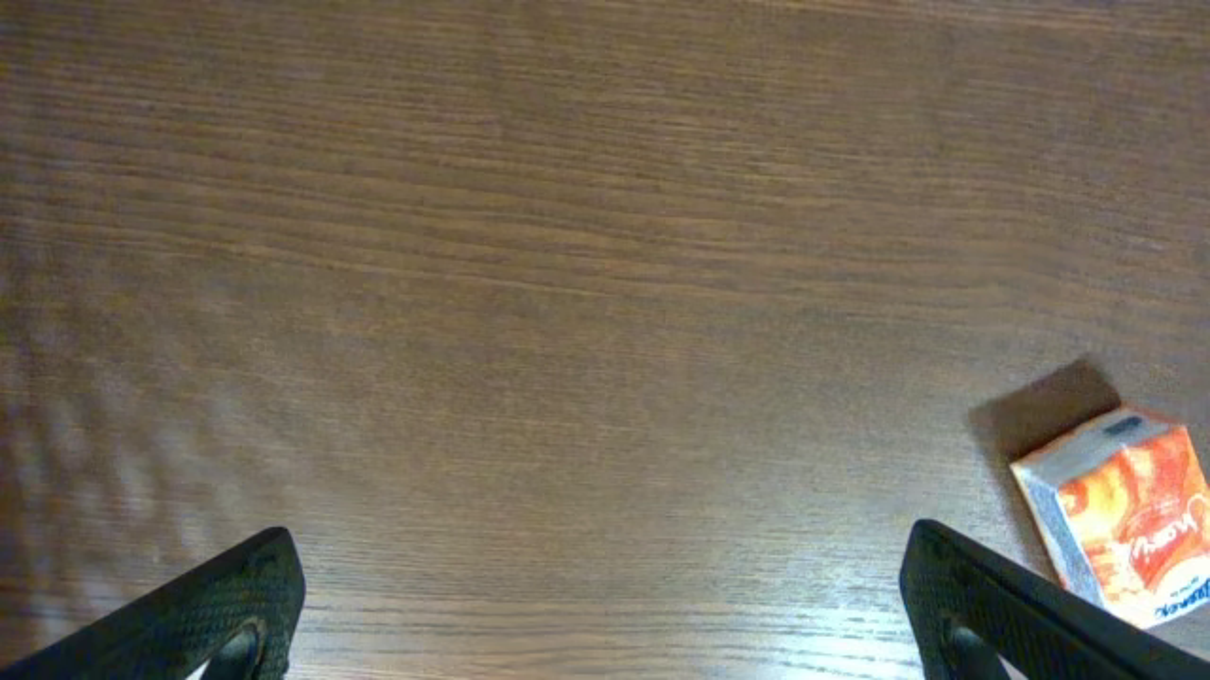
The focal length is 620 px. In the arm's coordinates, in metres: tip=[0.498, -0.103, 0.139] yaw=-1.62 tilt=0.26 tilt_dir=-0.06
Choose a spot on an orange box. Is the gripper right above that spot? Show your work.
Orange box: pixel (1110, 480)
Where the gripper would land: (603, 354)
Offset right in the image ≈ 0.182 m
Offset up in the image ≈ -0.038 m
Image right, in the arm's axes = (cos(yaw), sin(yaw)) = (cos(-1.62), sin(-1.62)) = (-0.049, -0.999)
Image up, in the arm's axes = (-sin(yaw), cos(yaw)) = (0.999, -0.049)
Move = offset right × image right + offset up × image up = 0.182 × (-0.049, -0.999) + (-0.038) × (0.999, -0.049) = (-0.047, -0.180) m
New position = tip + move = (0.498, -0.103) + (-0.047, -0.180) = (0.451, -0.283) m
Distance to move = √((-0.047)² + (-0.180)²) = 0.186 m
Lined up (within 0.02 m)? 0.186 ≥ 0.02, so no
